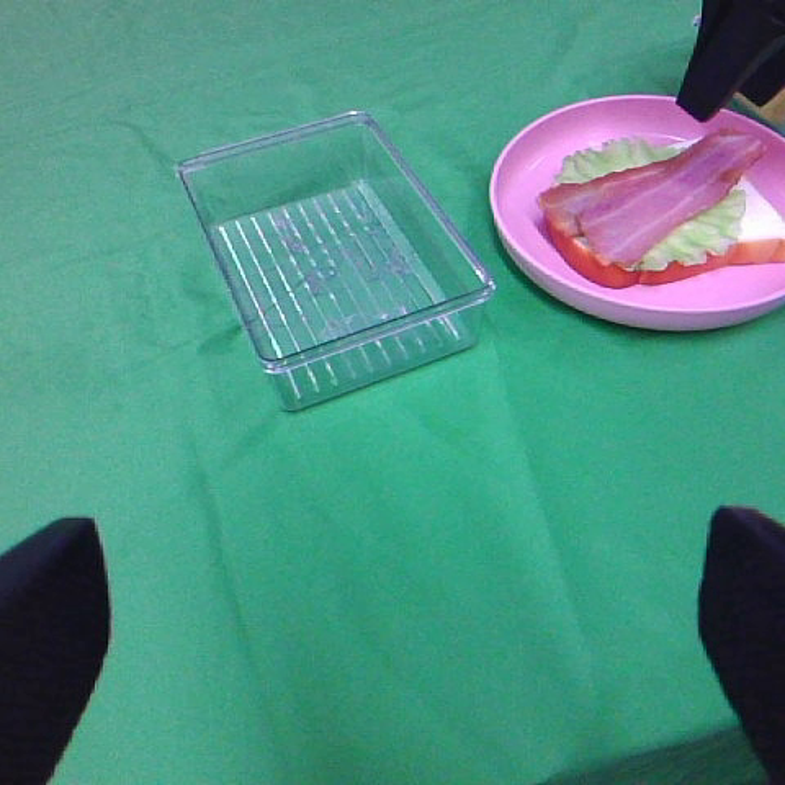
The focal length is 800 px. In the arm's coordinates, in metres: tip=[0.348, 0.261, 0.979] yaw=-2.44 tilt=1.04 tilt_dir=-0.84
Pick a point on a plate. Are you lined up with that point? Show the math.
Plate: at (730, 295)
Spot straight below the gripper: below the image
Gap right in the image ≈ 0.189 m
Gap up in the image ≈ 0.278 m
Image right, in the arm's axes = (cos(yaw), sin(yaw)) = (cos(-2.44), sin(-2.44)) = (-0.764, -0.645)
Image up, in the arm's axes = (-sin(yaw), cos(yaw)) = (0.645, -0.764)
Move = gap right × image right + gap up × image up = 0.189 × (-0.764, -0.645) + 0.278 × (0.645, -0.764) = (0.035, -0.334) m
Target = tip + move = (0.348, 0.261) + (0.035, -0.334) = (0.383, -0.073) m
Distance to move = √(0.035² + (-0.334)²) = 0.336 m
Lined up (within 0.02 m)? 0.336 ≥ 0.02, so no
